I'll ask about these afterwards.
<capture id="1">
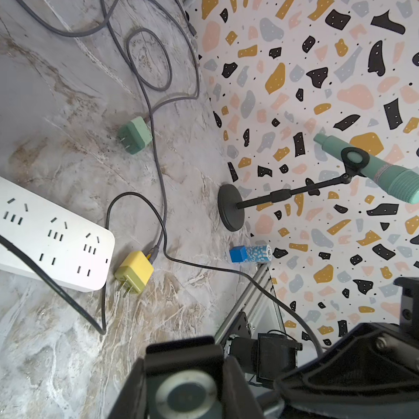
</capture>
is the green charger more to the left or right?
left
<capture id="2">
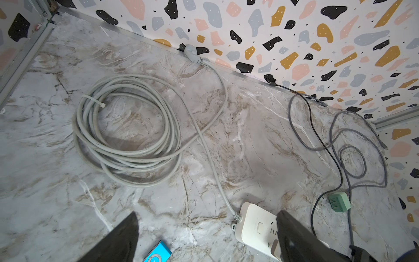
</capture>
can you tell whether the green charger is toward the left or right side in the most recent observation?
right
